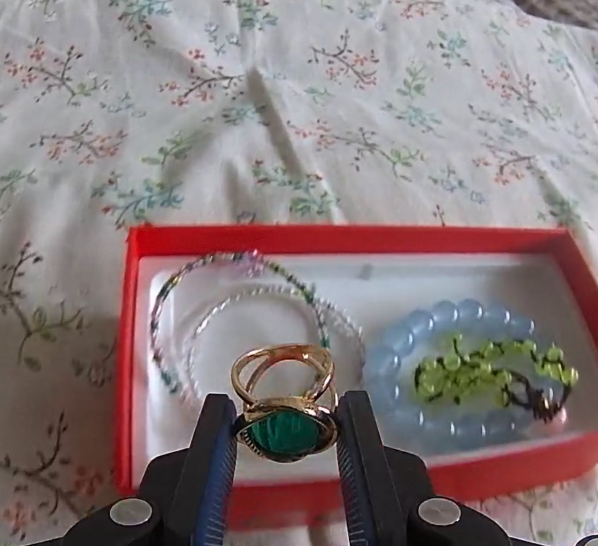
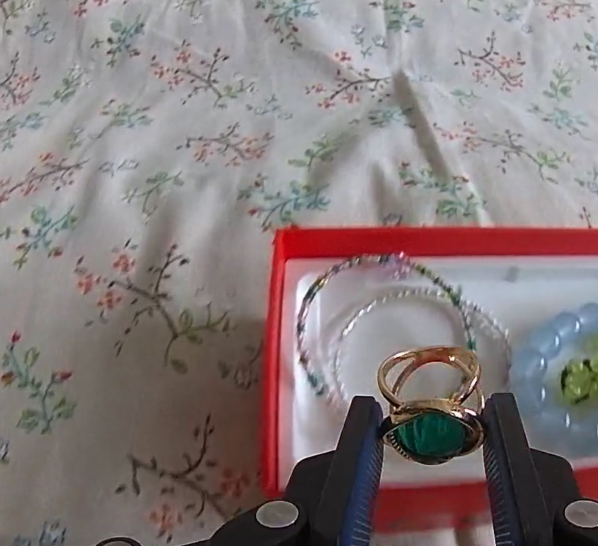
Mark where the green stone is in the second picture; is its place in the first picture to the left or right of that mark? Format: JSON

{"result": "left"}

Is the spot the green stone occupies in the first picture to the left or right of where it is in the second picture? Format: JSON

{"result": "left"}

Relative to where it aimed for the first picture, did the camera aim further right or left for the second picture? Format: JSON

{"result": "left"}

